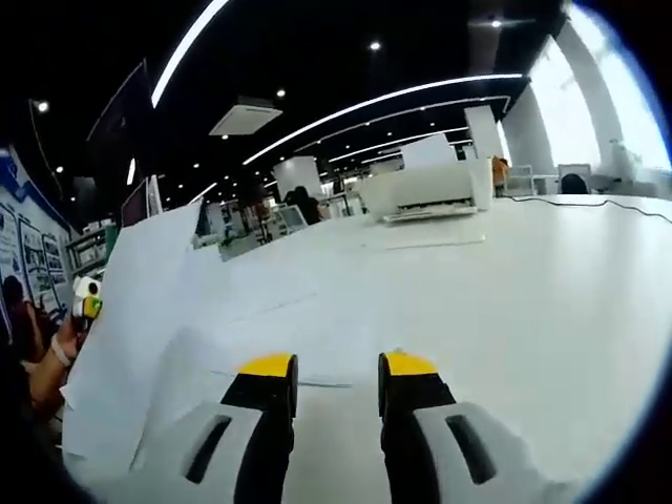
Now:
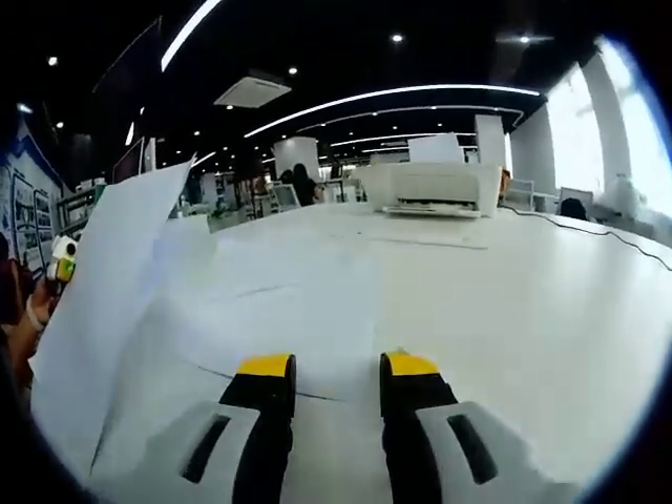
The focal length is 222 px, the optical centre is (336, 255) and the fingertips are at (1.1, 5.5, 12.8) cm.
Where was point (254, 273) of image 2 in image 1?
[268, 293]
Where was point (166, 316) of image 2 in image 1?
[192, 339]
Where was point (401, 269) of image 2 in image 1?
[401, 273]
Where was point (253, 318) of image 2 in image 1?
[269, 332]
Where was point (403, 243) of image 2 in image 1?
[405, 248]
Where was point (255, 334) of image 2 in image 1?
[272, 345]
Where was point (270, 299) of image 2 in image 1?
[284, 314]
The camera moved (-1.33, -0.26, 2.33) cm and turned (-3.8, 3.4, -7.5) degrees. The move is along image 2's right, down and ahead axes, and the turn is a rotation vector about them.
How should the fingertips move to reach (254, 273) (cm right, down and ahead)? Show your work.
In image 1: (268, 293)
Lens distortion: small
Corrected for the turn = (268, 293) rotated by (3.8, -3.4, 7.5) degrees = (250, 269)
Shift in x = 250 − 254 = -4 px, too small to triangulate
Depth by eye ≈ 27.9 cm
Right of the camera ≈ -10.9 cm
Down from the camera ≈ 2.4 cm
Offset = (right, down, depth) − fingertips = (-10.9, 2.4, 27.9) − (1.1, 5.5, 12.8) = (-12.0, -3.1, 15.1) cm
Between the fingers? no
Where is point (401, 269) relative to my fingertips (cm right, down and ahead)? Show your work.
In image 1: (401, 273)
Lens distortion: small
Corrected for the turn = (401, 273) rotated by (3.8, -3.4, 7.5) degrees = (385, 265)
Shift in x = 385 − 401 = -16 px
Pixels from centre = 385 − 336 = 49 px
Depth = (focal length × move right − pixels from centre × move ahead) / shift = (222 × (-1.33) − 49 × 2.33) / (-16) = (-295.26 − 114.17) / (-16) = -409.43 / (-16) = 25.6 cm
Right of the camera ≈ 7.7 cm
Down from the camera ≈ 1.6 cm
Offset = (right, down, depth) − fingertips = (7.7, 1.6, 25.6) − (1.1, 5.5, 12.8) = (6.6, -3.9, 12.8) cm
Between the fingers? no
